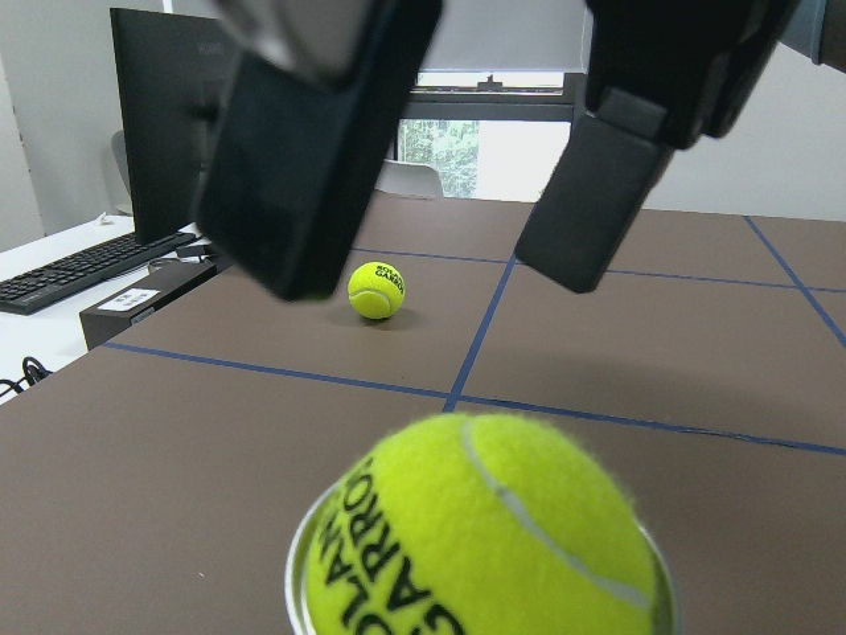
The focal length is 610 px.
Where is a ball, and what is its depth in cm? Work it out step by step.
Location: (377, 285)
Endpoints: (376, 262), (376, 319)
Size in pixels = 319 - 262 = 57 px
True size ≈ 6.7 cm
Distance = focal length * true size / size in pixels = 610 * 6.7 / 57 = 71.7 cm
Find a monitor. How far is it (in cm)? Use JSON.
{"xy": [175, 60], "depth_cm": 92.1}
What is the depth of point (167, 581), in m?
0.38
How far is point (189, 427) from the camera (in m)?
0.54
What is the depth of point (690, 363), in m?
0.65
